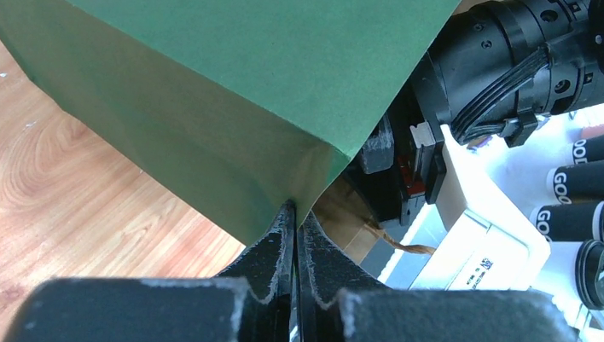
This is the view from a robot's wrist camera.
Q: Estimate the camera's range to point x=449, y=262. Report lengths in cm. Leave out the unit.
A: 11.9
Q: Tell me how far into the scene point x=107, y=153 sits, measured from the camera. Report lengths in cm. Leave out the unit.
A: 30.0
Q: Which has the larger depth value, point x=56, y=128 or point x=71, y=37?
A: point x=56, y=128
Q: how far apart point x=56, y=128 and point x=522, y=1
Report lengths in cm. Leave out the unit.
A: 31.4
Q: Depth check: is point x=142, y=240 in front of point x=522, y=1 from the camera's point of view?
A: no
